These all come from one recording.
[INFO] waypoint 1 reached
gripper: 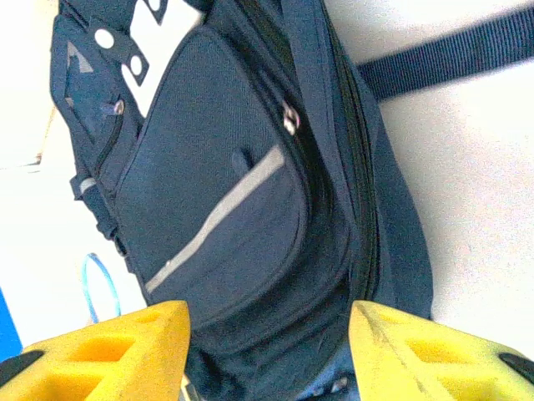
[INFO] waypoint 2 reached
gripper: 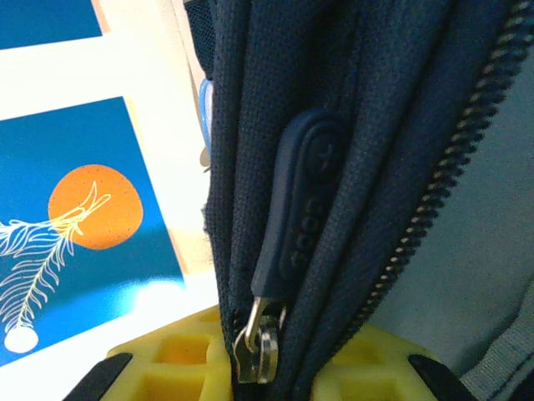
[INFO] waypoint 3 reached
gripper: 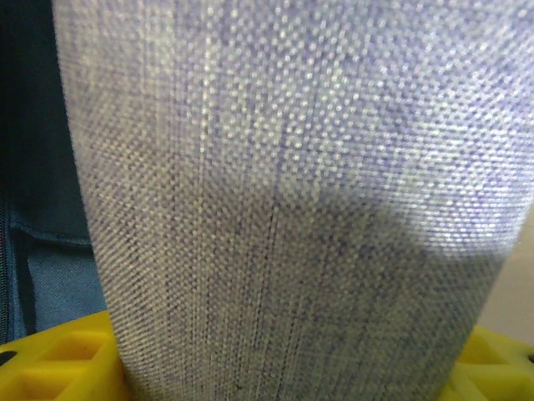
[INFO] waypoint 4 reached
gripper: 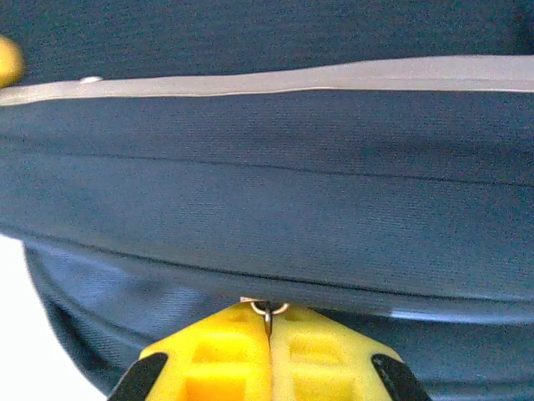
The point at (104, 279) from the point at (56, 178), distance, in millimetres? 39 mm
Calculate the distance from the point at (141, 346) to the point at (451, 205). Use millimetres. 105 mm
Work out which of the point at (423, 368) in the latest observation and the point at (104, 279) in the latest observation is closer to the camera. the point at (423, 368) in the latest observation
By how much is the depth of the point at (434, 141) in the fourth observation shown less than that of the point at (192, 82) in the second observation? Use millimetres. 560 mm
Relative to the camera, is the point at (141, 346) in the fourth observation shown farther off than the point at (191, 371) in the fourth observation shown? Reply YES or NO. YES
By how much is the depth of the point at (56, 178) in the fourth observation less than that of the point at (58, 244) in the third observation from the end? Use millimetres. 485 mm
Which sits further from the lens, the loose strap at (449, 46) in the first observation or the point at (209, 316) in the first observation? the point at (209, 316) in the first observation
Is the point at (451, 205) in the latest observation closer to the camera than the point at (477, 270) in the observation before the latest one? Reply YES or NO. NO
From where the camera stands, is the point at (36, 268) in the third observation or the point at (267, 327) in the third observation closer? the point at (267, 327) in the third observation
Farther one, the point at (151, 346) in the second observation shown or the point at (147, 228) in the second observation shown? the point at (147, 228) in the second observation shown
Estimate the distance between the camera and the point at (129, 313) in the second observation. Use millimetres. 662 mm
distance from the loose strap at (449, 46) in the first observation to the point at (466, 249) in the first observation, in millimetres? 106 mm
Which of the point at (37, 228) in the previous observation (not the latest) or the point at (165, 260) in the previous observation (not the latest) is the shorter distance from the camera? the point at (165, 260) in the previous observation (not the latest)
